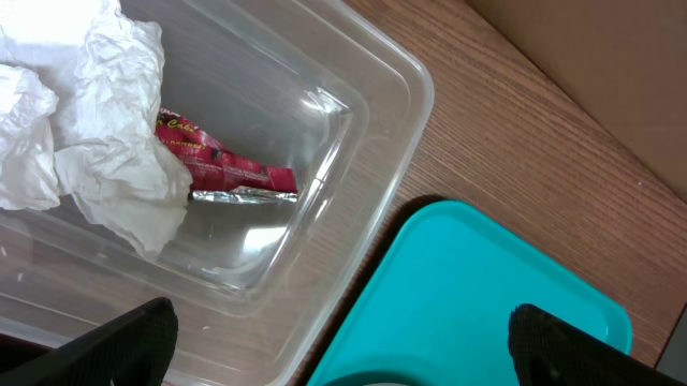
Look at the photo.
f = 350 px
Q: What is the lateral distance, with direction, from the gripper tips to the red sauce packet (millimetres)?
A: left by 70 millimeters
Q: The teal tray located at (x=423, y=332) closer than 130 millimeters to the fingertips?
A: nope
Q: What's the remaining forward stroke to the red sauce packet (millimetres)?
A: 128 millimeters
